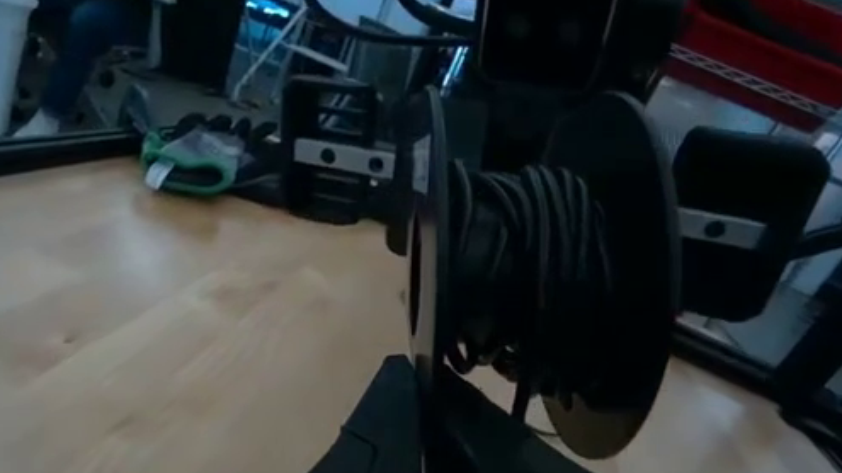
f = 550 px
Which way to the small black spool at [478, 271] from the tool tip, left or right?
right

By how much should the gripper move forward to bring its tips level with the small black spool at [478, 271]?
approx. 0.007 metres

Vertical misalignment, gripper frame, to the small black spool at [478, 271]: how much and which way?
up by 0.022 metres

